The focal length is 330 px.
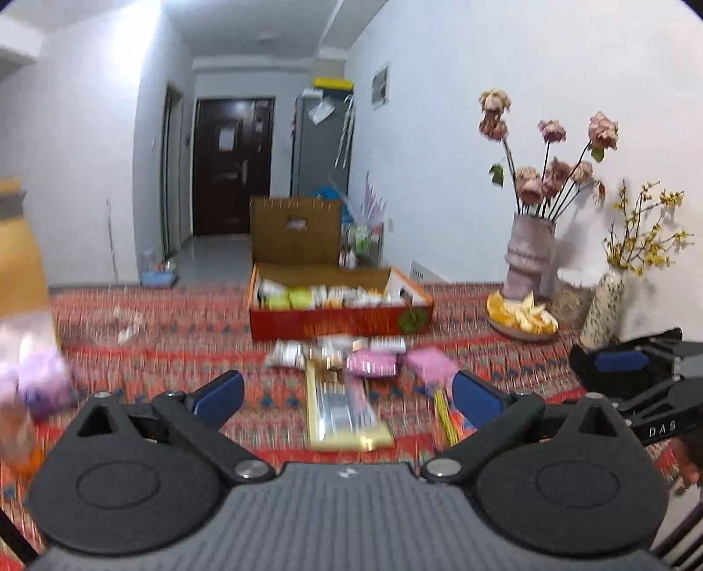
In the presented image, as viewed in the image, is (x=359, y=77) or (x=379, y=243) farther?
(x=359, y=77)

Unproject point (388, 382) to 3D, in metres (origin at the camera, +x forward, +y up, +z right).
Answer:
(0.458, -0.130, 0.056)

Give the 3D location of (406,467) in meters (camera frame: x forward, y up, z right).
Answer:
(0.060, -0.036, 0.012)

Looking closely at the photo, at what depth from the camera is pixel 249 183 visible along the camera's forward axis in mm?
4435

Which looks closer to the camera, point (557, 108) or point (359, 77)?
point (557, 108)

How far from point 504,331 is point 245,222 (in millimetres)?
4542

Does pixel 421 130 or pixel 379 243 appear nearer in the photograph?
pixel 421 130

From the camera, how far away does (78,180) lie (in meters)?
1.963

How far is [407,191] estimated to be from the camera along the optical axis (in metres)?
1.820

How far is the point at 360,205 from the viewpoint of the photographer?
273.3cm

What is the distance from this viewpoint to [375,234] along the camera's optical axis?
7.288 ft

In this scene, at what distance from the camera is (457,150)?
1295 mm

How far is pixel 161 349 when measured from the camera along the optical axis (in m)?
0.475

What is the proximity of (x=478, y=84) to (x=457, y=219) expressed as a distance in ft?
1.977

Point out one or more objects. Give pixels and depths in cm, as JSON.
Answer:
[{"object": "long yellow-edged pack", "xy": [345, 411], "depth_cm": 37.7}, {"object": "red cardboard box", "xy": [341, 323], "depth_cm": 54.6}, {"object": "speckled vase", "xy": [609, 308], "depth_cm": 52.2}]

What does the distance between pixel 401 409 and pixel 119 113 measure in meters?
2.936

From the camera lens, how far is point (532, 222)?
2.380 ft

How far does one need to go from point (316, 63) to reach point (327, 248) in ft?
10.231
